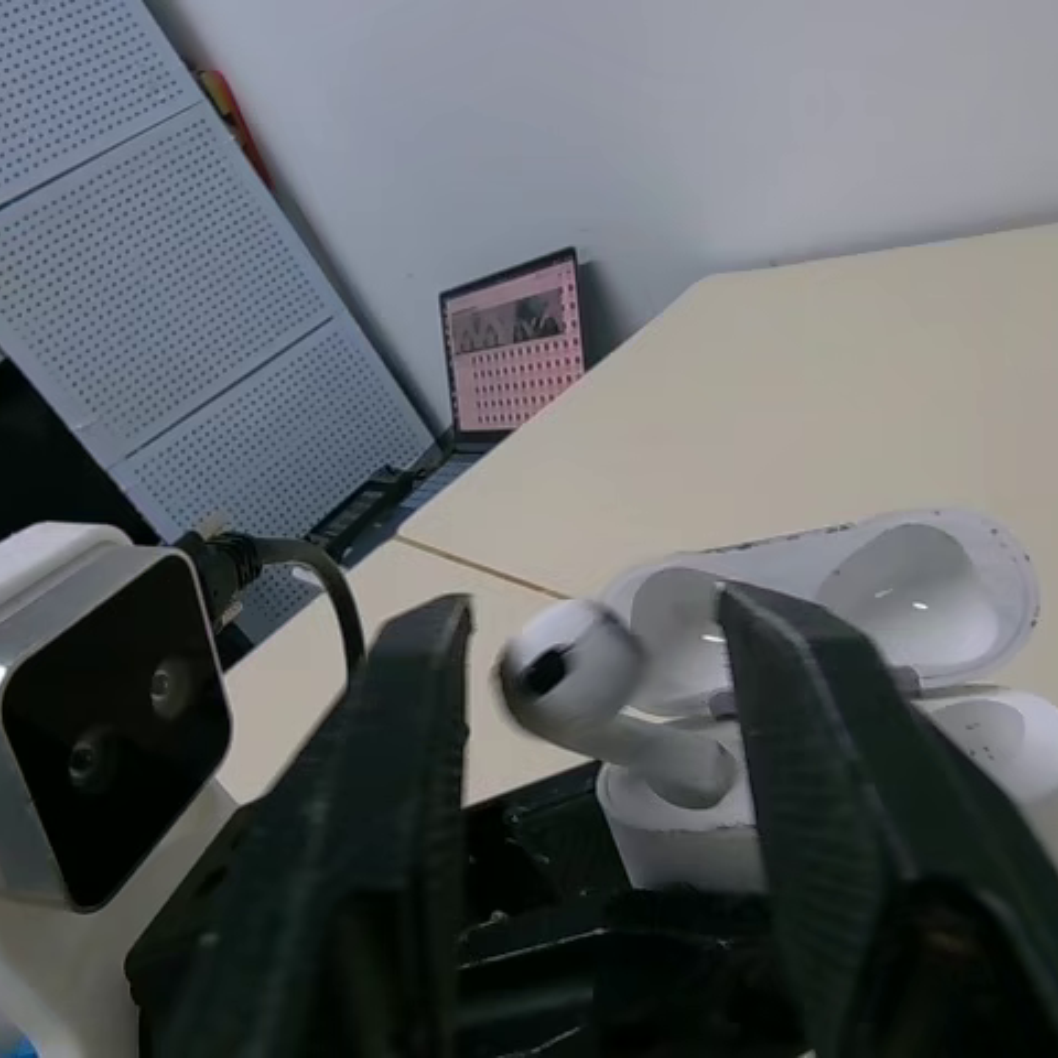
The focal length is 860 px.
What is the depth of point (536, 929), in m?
0.099
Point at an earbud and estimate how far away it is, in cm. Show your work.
Pixel: (574, 666)
Endpoints: (527, 624), (690, 807)
Size in the image = √((690 - 527)² + (807 - 624)²) = 245 px
Actual size ≈ 2.8 cm
Depth = focal length · actual size / size in the image = 860 · 2.8 / 245 = 9.8 cm
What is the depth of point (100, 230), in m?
1.193
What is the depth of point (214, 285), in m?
1.271
